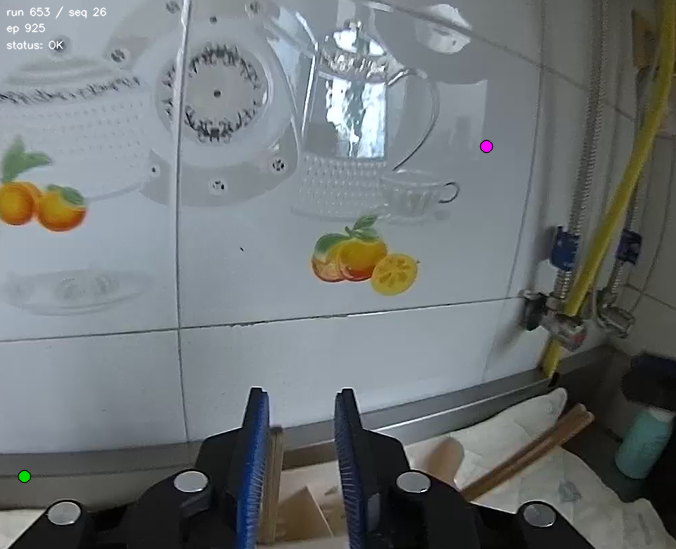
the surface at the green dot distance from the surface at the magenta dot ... 49 cm
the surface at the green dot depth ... 24 cm
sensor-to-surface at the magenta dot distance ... 35 cm
